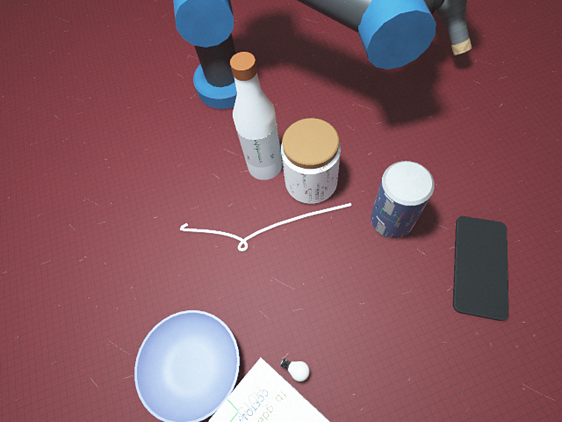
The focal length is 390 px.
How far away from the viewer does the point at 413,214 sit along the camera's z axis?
515 mm

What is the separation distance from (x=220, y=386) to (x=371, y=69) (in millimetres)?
611

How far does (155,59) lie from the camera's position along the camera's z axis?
80.2cm

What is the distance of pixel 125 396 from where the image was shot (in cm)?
52.7

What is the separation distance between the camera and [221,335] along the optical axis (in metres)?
0.537

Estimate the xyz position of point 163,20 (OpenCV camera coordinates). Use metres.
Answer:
(-0.258, -0.419, 0.852)

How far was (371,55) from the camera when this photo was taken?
1.610 feet

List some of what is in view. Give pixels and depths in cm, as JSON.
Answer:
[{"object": "bulb", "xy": [296, 369], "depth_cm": 50.3}, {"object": "can", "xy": [401, 199], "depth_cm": 48.7}, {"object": "jar", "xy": [311, 160], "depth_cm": 52.7}, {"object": "phone", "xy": [481, 268], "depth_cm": 55.5}]

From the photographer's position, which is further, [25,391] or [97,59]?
[97,59]

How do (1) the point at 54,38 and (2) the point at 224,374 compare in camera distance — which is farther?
(1) the point at 54,38

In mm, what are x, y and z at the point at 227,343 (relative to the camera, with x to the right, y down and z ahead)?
(-73, 181, 530)

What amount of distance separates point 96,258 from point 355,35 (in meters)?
0.644

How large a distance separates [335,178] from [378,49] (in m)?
0.188

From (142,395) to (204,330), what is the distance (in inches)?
4.30

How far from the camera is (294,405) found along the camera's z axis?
0.449 metres

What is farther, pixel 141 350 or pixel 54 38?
pixel 54 38

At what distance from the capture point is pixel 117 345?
558mm

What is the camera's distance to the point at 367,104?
70.9 cm
